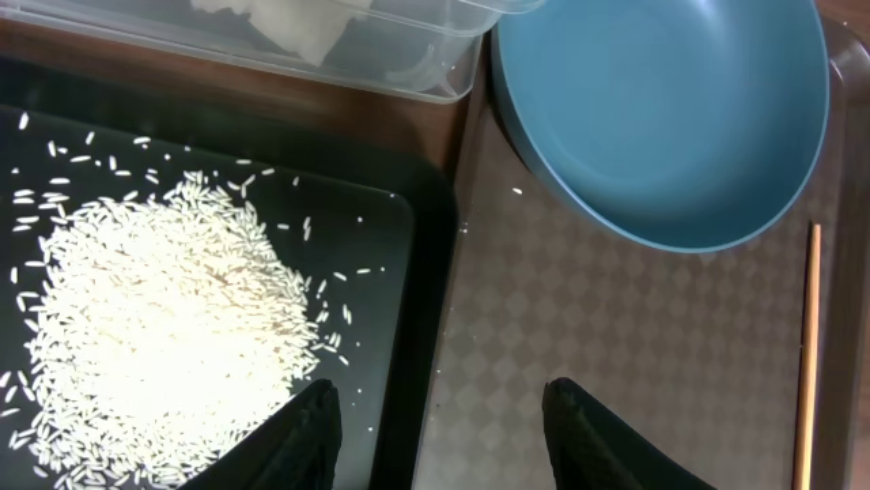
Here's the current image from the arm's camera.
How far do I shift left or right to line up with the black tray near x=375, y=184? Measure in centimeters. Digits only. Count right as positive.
-3.1

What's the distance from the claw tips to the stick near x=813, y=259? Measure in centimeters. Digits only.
32.9

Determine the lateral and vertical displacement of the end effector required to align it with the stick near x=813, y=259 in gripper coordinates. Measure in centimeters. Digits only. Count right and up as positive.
[25.7, -6.8]

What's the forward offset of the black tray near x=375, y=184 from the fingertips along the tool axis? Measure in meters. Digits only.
0.140

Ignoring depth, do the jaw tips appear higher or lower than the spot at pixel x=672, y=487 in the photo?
higher

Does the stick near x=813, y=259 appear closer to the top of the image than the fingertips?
yes

